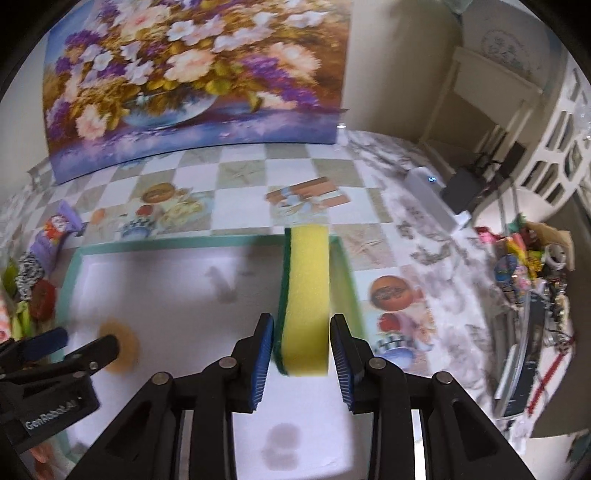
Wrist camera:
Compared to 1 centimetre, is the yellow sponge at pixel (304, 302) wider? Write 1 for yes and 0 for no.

1

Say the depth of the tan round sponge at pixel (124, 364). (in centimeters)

13.4 centimetres.

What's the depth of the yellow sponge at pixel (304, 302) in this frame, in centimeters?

12.0 centimetres.

